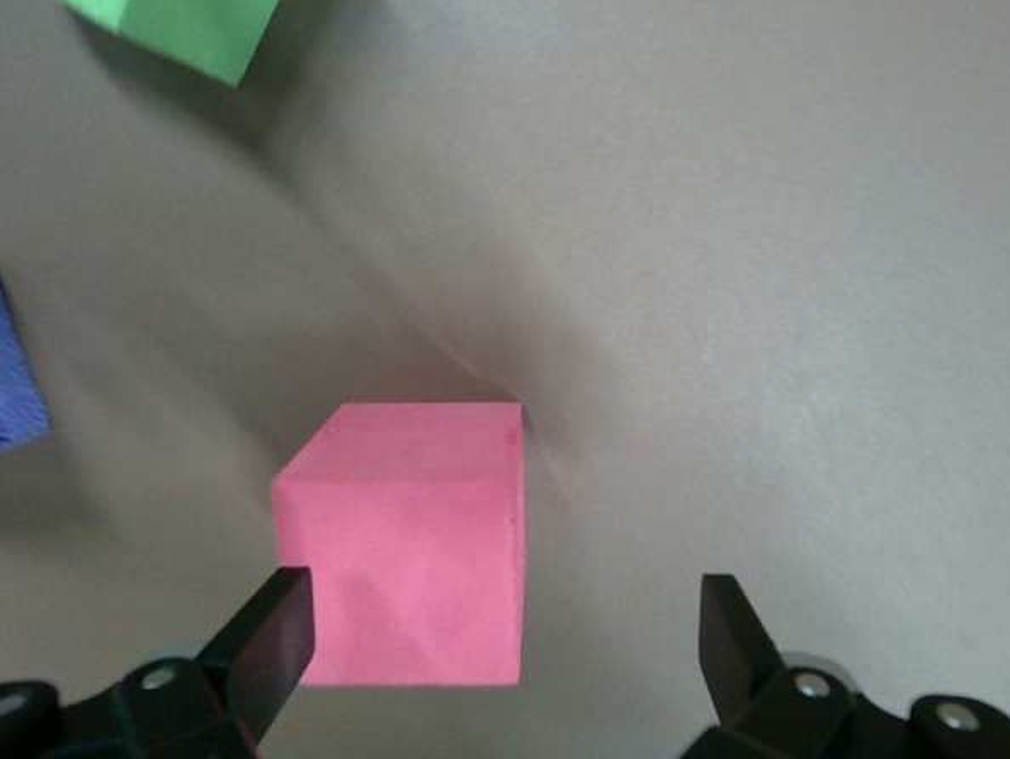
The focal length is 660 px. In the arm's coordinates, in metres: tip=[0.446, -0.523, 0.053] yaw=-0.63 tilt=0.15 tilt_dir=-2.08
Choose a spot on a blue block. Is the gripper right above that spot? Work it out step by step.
Blue block: at (24, 417)
Going straight down, the gripper lands at: (508, 607)
Gap right in the picture ≈ -0.153 m
Gap up in the picture ≈ 0.035 m
Picture right, in the arm's axes = (cos(yaw), sin(yaw)) = (cos(-0.63), sin(-0.63)) = (0.808, -0.589)
Picture up, in the arm's axes = (-sin(yaw), cos(yaw)) = (0.589, 0.808)
Move = gap right * picture right + gap up * picture up = -0.153 * (0.808, -0.589) + 0.035 * (0.589, 0.808) = (-0.103, 0.118) m
Target = tip + move = (0.446, -0.523) + (-0.103, 0.118) = (0.343, -0.405) m
Length of the move = sqrt((-0.103)^2 + 0.118^2) = 0.157 m
Lined up (within 0.02 m)? 0.157 >= 0.02, so no
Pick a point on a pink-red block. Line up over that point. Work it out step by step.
Pink-red block: at (402, 502)
Going straight down, the gripper lands at: (508, 607)
Gap right in the picture ≈ -0.024 m
Gap up in the picture ≈ 0.031 m
Picture right, in the arm's axes = (cos(yaw), sin(yaw)) = (cos(-0.63), sin(-0.63)) = (0.808, -0.589)
Picture up, in the arm's axes = (-sin(yaw), cos(yaw)) = (0.589, 0.808)
Move = gap right * picture right + gap up * picture up = -0.024 * (0.808, -0.589) + 0.031 * (0.589, 0.808) = (-0.001, 0.039) m
Target = tip + move = (0.446, -0.523) + (-0.001, 0.039) = (0.445, -0.484) m
Length of the move = sqrt((-0.001)^2 + 0.039^2) = 0.039 m
Lined up already (within 0.02 m)? 0.039 >= 0.02, so no
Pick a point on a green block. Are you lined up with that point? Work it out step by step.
Green block: at (194, 2)
Going straight down, the gripper lands at: (508, 607)
Gap right in the picture ≈ -0.070 m
Gap up in the picture ≈ 0.145 m
Picture right, in the arm's axes = (cos(yaw), sin(yaw)) = (cos(-0.63), sin(-0.63)) = (0.808, -0.589)
Picture up, in the arm's axes = (-sin(yaw), cos(yaw)) = (0.589, 0.808)
Move = gap right * picture right + gap up * picture up = -0.070 * (0.808, -0.589) + 0.145 * (0.589, 0.808) = (0.029, 0.158) m
Target = tip + move = (0.446, -0.523) + (0.029, 0.158) = (0.475, -0.365) m
Length of the move = sqrt(0.029^2 + 0.158^2) = 0.161 m
Lined up (within 0.02 m)? 0.161 >= 0.02, so no
